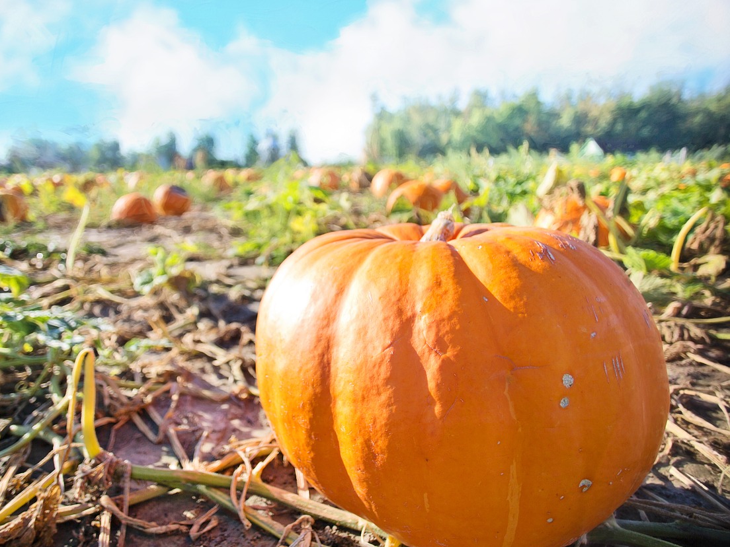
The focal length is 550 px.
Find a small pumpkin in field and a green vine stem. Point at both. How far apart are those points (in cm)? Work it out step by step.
Small pumpkin in field: at (463, 383), depth ≈ 38.4 cm
Green vine stem: at (255, 488), depth ≈ 50.4 cm
Difference across the image ≈ 19.8 cm
Depth difference = 50.4 − 38.4 = 12.0 cm
Total distance = √(difference across the image² + depth difference²) = √(19.8² + 12.0²) = 23.2 cm
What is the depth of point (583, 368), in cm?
38.5
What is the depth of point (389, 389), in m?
0.395
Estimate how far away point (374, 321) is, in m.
0.410
